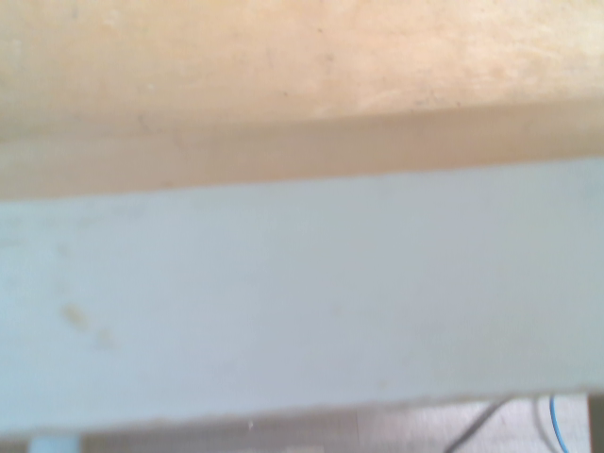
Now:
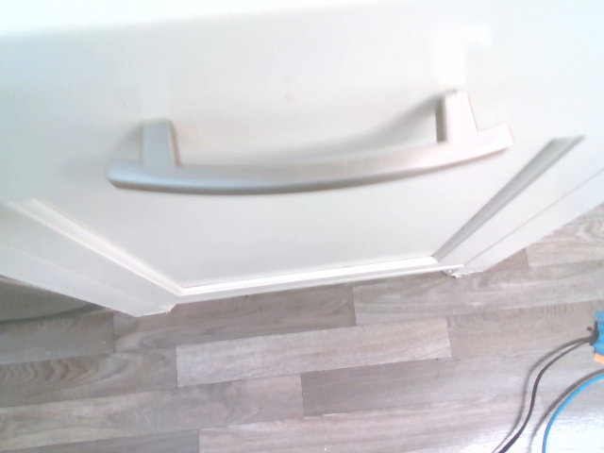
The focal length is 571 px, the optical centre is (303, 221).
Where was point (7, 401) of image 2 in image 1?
out of view
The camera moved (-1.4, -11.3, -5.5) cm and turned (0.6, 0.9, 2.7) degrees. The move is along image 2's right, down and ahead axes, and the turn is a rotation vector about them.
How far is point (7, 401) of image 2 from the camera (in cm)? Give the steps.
In image 1: out of view, so can't triangulate
Estimated depth ≈ 95.1 cm
